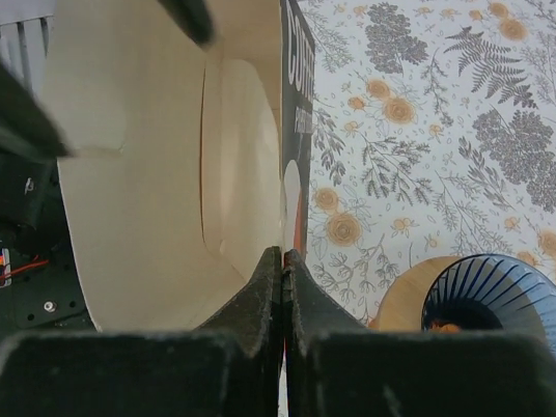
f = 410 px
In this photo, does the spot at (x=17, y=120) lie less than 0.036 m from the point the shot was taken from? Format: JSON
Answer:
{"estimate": false}
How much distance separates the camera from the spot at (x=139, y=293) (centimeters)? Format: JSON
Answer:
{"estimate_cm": 16.2}
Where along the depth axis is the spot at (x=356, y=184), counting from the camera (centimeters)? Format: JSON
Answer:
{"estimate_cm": 47.9}
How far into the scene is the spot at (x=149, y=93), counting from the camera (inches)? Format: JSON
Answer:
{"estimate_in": 6.9}
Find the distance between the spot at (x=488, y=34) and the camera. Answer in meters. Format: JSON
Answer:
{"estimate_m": 0.576}
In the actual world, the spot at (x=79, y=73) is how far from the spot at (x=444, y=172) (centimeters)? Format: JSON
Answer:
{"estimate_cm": 43.8}
